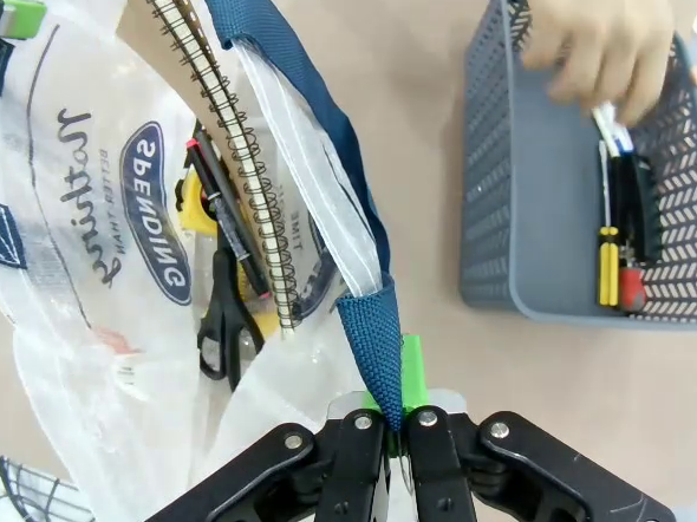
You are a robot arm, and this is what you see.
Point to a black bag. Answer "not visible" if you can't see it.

not visible

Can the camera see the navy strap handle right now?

Yes

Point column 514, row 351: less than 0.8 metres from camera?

Yes

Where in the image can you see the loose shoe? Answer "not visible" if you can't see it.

not visible

